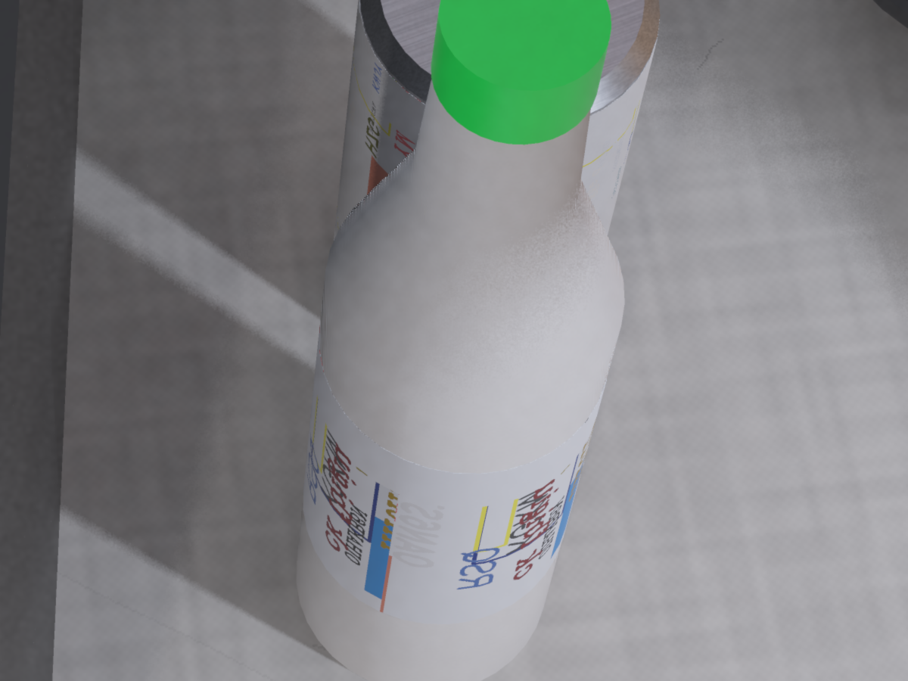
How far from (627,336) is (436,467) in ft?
0.53

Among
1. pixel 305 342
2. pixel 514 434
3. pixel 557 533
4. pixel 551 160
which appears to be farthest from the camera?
pixel 305 342

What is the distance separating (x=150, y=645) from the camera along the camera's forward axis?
0.71 metres

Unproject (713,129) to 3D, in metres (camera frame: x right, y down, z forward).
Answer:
(0.068, -0.055, 0.796)

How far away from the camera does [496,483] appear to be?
617 mm

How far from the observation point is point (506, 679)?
715mm

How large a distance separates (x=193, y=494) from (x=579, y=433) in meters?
0.14

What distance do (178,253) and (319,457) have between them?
0.429ft

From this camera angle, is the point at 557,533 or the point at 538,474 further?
the point at 557,533

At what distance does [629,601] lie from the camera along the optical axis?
728 millimetres

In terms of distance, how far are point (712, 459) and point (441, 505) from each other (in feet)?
0.46

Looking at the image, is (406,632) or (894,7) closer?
(406,632)

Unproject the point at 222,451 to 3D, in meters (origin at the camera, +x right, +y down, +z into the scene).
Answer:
(-0.056, 0.027, 0.738)

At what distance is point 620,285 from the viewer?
60.6 cm

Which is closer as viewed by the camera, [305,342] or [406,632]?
[406,632]

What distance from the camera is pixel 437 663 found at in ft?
2.29

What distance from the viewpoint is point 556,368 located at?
58.9cm

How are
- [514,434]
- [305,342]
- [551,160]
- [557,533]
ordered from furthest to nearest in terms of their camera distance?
[305,342]
[557,533]
[514,434]
[551,160]

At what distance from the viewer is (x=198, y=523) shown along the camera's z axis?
0.73 m

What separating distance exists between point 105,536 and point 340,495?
0.325ft

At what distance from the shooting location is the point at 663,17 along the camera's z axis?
0.81 meters

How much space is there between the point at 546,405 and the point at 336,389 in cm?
4.6

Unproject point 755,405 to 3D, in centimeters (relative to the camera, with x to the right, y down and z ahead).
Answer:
(7.5, 1.6, 75.7)
